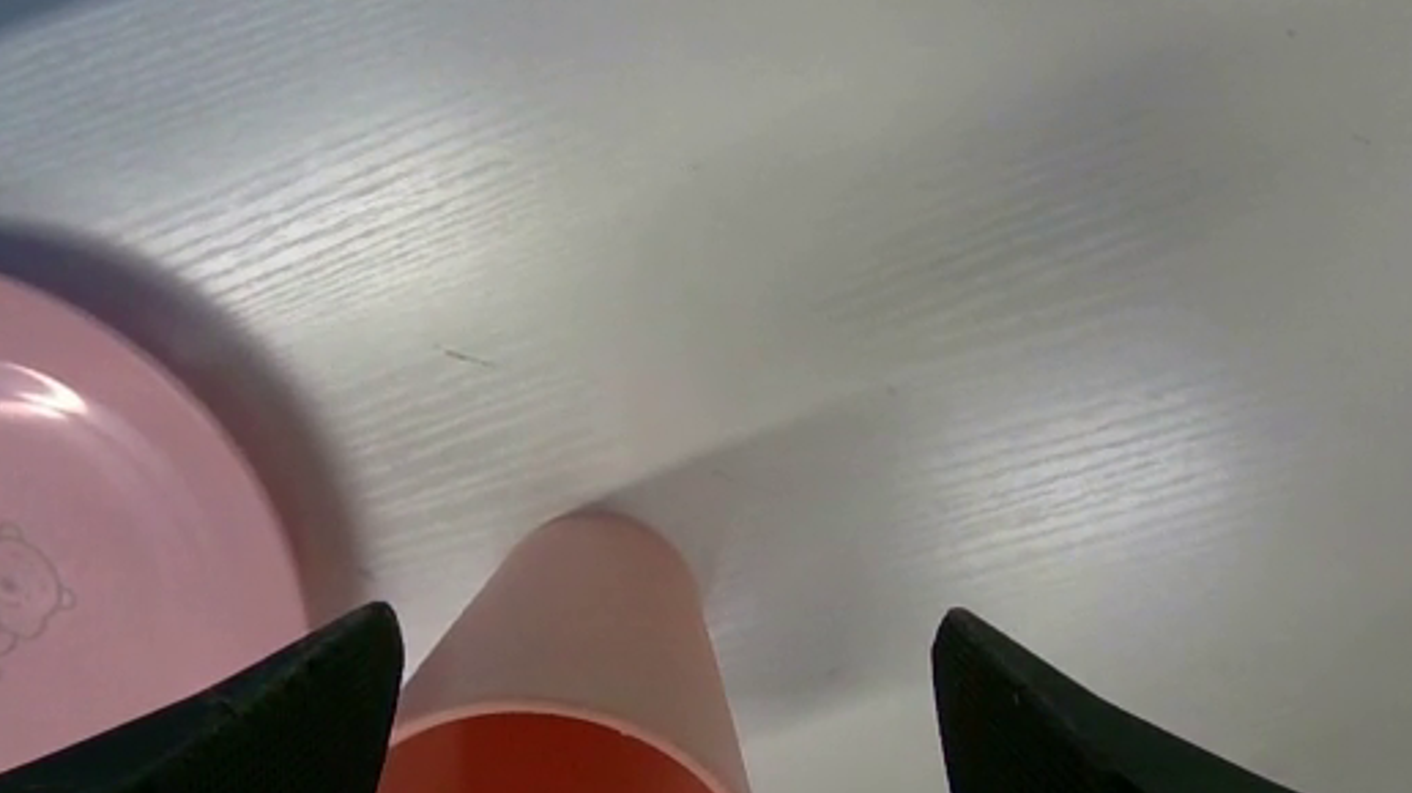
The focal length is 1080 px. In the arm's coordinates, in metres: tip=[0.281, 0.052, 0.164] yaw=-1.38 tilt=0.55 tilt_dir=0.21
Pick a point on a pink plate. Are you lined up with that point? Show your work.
Pink plate: at (45, 548)
Going straight down, the gripper lands at: (697, 388)
Error right in the image ≈ -0.186 m
Error up in the image ≈ -0.045 m
Image right, in the arm's axes = (cos(yaw), sin(yaw)) = (cos(-1.38), sin(-1.38)) = (0.190, -0.982)
Image up, in the arm's axes = (-sin(yaw), cos(yaw)) = (0.982, 0.190)
Move = error right × image right + error up × image up = -0.186 × (0.190, -0.982) + (-0.045) × (0.982, 0.190) = (-0.080, 0.174) m
Goal = tip + move = (0.281, 0.052) + (-0.080, 0.174) = (0.201, 0.226) m
Distance to move = √((-0.080)² + 0.174²) = 0.192 m
Lined up (within 0.02 m)? 0.192 ≥ 0.02, so no
